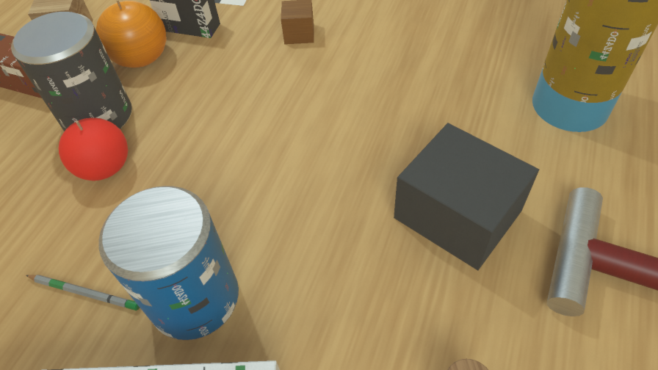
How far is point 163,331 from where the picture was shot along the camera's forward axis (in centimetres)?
40.8

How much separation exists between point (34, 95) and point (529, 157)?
0.536 metres

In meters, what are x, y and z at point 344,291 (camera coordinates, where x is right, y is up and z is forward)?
(0.013, -0.088, 0.435)

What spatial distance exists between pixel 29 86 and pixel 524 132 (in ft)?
1.741

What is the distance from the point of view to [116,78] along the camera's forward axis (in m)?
0.534

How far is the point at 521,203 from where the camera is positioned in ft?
1.445

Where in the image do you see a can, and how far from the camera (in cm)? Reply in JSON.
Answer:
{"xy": [170, 261], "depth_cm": 33.4}

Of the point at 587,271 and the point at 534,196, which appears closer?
the point at 587,271

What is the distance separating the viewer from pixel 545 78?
0.513 meters

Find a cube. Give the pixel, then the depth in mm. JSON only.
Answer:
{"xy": [297, 21], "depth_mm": 605}

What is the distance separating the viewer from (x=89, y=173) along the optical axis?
0.488 m

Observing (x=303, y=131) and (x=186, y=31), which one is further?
(x=186, y=31)

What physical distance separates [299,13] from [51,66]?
10.61 inches

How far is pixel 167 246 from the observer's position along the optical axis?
1.117ft

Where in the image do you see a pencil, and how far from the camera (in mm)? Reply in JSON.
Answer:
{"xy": [85, 291], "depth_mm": 439}

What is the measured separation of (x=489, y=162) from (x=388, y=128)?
0.137 meters

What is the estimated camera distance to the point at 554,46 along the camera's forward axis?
487mm

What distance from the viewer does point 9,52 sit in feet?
1.883

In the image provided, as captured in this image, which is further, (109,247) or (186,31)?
(186,31)

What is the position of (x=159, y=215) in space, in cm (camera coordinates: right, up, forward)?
(-11.4, -2.0, 35.5)
